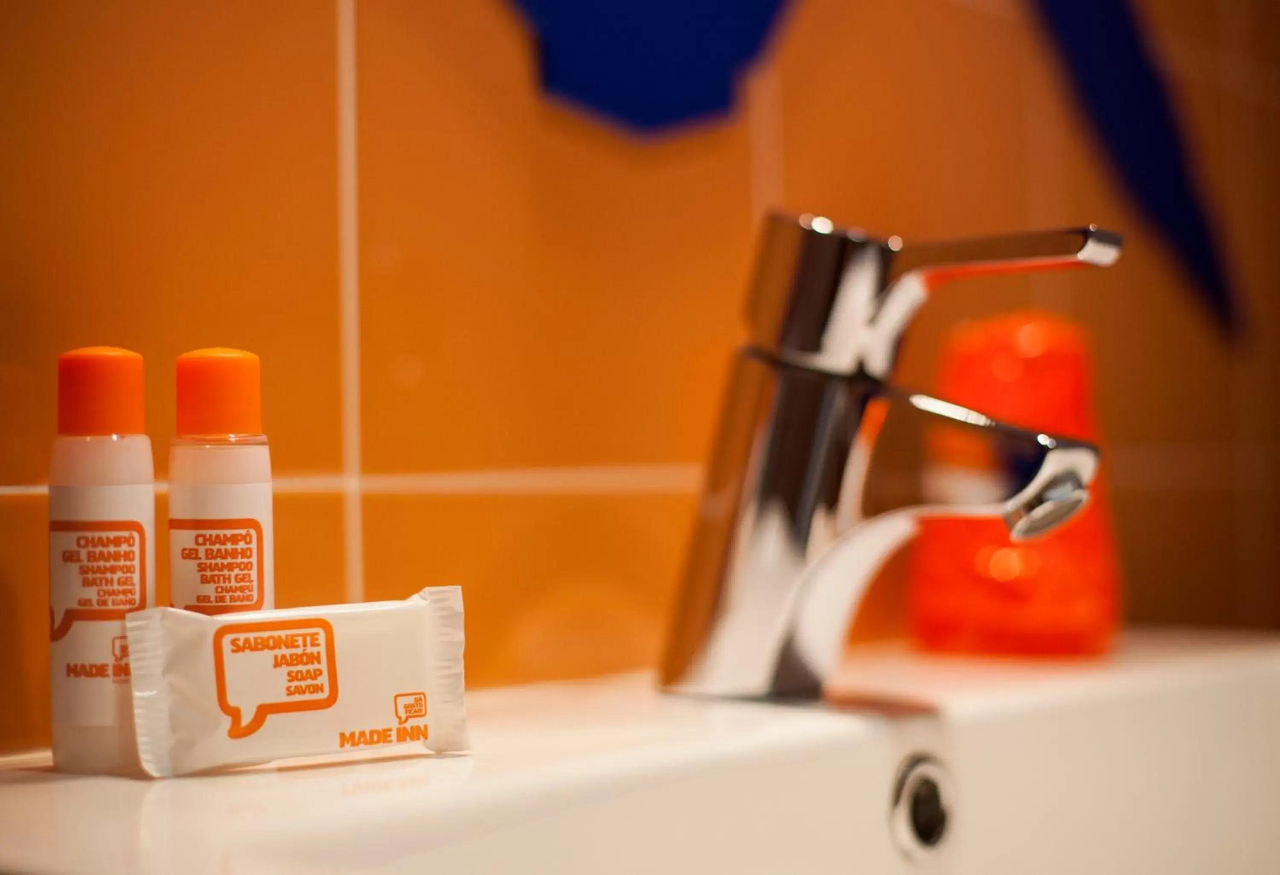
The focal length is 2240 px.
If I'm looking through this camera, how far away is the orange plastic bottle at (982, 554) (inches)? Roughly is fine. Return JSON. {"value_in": 28}
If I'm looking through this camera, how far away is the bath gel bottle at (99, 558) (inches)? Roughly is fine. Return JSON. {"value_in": 20}
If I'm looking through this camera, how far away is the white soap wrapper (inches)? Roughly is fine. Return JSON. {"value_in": 20}
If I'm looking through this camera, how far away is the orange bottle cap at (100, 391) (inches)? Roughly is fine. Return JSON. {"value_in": 20}
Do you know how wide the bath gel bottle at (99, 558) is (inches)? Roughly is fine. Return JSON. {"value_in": 1}
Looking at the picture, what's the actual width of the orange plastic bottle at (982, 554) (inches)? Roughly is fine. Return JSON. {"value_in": 2}
